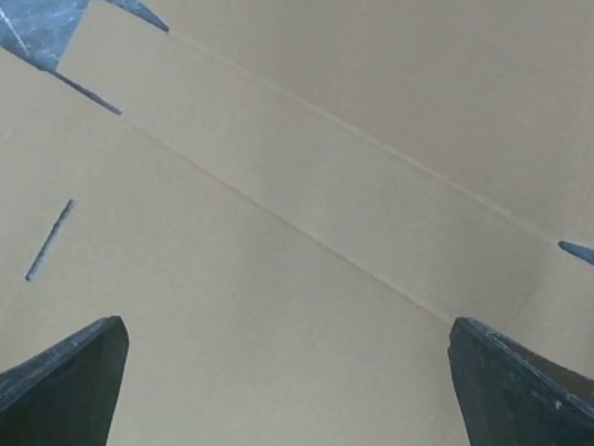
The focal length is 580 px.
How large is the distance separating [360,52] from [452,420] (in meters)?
0.197

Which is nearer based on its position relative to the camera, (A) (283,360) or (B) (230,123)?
(A) (283,360)

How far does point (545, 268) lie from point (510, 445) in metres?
0.185

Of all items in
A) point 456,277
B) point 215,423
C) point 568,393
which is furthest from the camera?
point 215,423

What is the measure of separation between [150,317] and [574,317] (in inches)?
8.81

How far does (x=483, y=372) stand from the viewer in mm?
123

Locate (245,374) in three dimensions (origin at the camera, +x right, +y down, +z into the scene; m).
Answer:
(-0.028, 0.082, 0.310)

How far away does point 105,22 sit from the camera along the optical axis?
0.374 metres

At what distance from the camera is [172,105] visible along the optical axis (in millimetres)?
349

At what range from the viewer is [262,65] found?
0.335m

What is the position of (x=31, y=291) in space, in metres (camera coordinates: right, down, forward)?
(-0.167, 0.043, 0.360)

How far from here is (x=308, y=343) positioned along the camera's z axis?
0.302 meters

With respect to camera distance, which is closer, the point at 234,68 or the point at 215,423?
the point at 215,423

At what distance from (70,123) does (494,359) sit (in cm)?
32.7

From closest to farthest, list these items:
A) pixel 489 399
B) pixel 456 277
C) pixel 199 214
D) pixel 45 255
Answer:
1. pixel 489 399
2. pixel 456 277
3. pixel 199 214
4. pixel 45 255

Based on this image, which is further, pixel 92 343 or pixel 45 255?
pixel 45 255

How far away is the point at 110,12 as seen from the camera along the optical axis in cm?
37.4

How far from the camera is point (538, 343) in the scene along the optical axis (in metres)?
0.270

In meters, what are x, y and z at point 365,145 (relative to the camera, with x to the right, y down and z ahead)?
(0.036, -0.041, 0.310)

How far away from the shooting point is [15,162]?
0.380 m

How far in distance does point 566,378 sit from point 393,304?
0.635 ft

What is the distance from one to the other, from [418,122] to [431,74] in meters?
0.026

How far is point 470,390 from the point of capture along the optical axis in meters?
0.132
